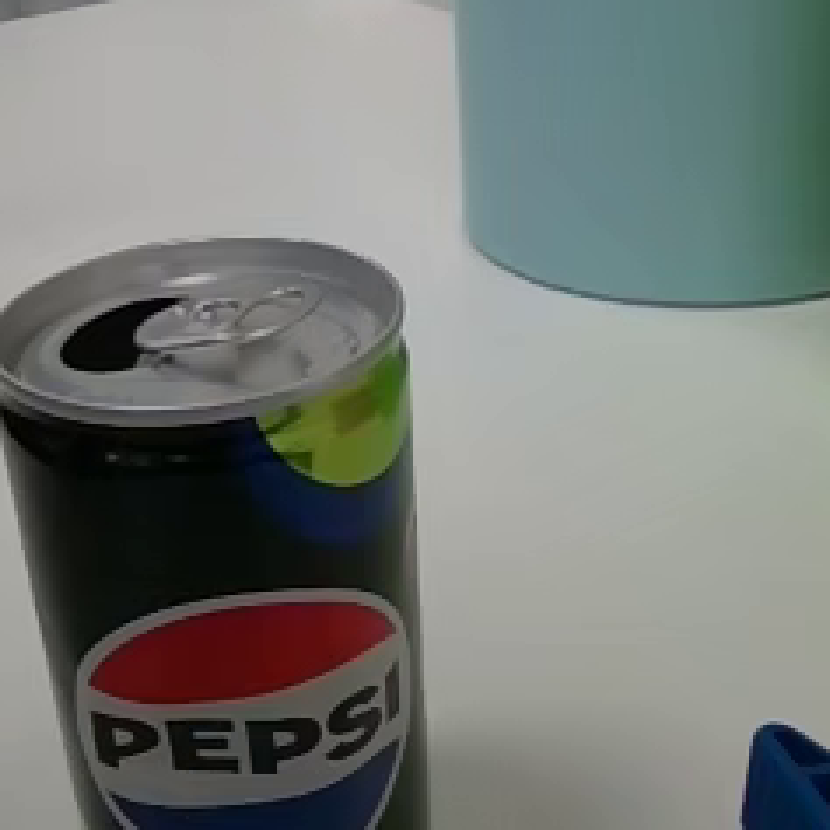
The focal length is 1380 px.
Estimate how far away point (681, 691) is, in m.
0.251
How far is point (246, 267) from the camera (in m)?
0.183
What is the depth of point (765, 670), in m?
0.254
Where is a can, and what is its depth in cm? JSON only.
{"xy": [211, 502], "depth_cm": 15.3}
